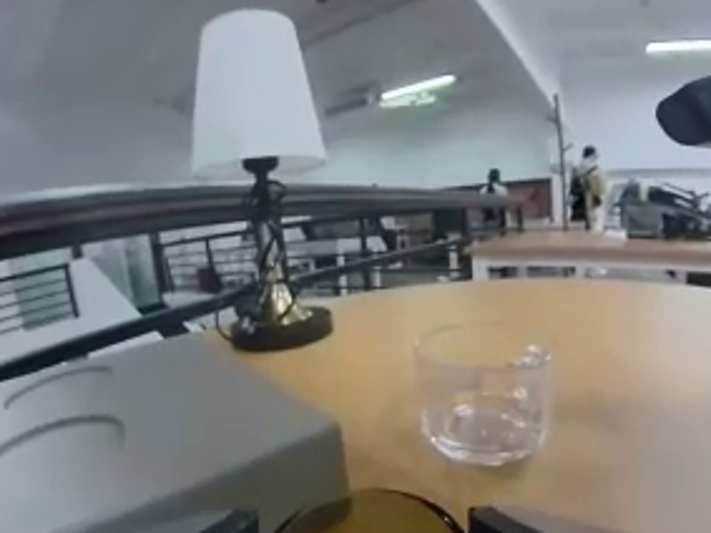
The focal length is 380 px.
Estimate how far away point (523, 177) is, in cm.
571.7
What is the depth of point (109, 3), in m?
2.711
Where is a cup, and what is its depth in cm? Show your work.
Pixel: (483, 375)
Opposite edges: (420, 393), (548, 393)
Size in pixels = 548 - 420 = 128 px
True size ≈ 6.5 cm
Distance = focal length · true size / size in pixels = 380 · 6.5 / 128 = 19.3 cm
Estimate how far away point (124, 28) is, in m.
3.215
